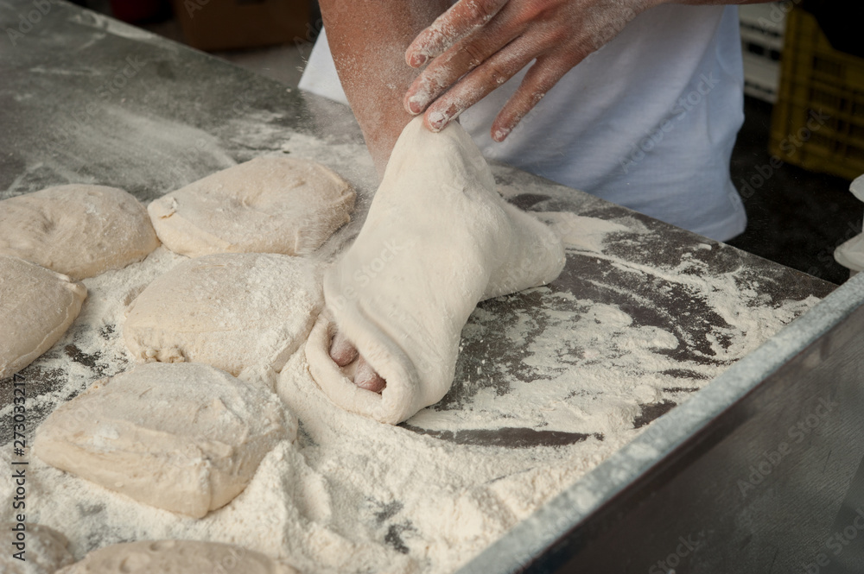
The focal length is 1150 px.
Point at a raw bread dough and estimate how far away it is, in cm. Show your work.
Position in the image: (425, 272)
Endpoints: (352, 409), (485, 160)
Apparent span = √((485 - 352)² + (409 - 160)²) = 282 px
Physical span ≈ 27.6 cm
Distance = focal length × physical span / apparent span = 1150 × 27.6 / 282 = 112.6 cm
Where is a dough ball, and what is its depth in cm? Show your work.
Position in the image: (166, 436)
Endpoints: (36, 438), (295, 433)
Apparent span = √((295 - 36)² + (438 - 433)²) = 259 px
Physical span ≈ 22.5 cm
Distance = focal length × physical span / apparent span = 1150 × 22.5 / 259 = 99.9 cm
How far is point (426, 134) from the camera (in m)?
1.200
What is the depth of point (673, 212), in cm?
149.8
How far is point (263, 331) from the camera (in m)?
1.130
